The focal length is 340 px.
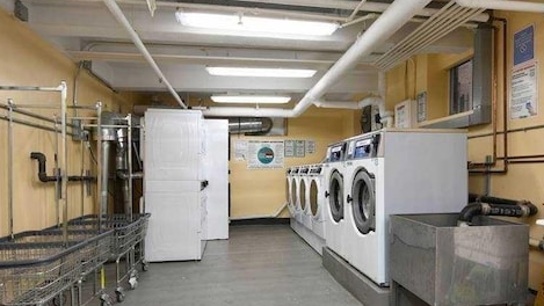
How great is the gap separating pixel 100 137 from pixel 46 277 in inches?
57.8

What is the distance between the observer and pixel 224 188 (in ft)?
18.9

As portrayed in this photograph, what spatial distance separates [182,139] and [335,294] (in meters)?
2.57

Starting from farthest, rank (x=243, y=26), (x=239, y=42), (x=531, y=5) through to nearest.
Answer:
(x=239, y=42), (x=243, y=26), (x=531, y=5)

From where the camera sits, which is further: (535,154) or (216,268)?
(216,268)

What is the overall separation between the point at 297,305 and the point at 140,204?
8.48ft

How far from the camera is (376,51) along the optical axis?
12.5ft

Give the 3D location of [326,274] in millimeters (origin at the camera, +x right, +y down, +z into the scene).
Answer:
(588, 1295, 3558)

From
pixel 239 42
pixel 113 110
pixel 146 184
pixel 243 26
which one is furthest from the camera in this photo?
pixel 113 110

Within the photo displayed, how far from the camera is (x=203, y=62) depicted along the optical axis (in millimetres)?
3910

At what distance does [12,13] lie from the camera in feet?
9.36

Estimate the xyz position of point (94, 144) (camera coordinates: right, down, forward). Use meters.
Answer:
(-2.30, -0.11, 4.70)

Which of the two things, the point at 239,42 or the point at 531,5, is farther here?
the point at 239,42

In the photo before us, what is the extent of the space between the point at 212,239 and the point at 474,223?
412 centimetres

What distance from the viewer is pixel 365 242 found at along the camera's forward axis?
267 cm

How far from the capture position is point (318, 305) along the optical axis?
276 centimetres

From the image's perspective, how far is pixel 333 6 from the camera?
271 centimetres

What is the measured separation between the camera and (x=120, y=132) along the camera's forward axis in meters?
4.47

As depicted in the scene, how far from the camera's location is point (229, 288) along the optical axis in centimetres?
327

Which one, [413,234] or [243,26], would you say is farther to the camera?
[243,26]

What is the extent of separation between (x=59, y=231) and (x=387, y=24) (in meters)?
3.18

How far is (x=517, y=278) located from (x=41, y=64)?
4.26 metres

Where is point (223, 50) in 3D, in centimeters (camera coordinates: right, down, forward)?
(-54, -116, 397)
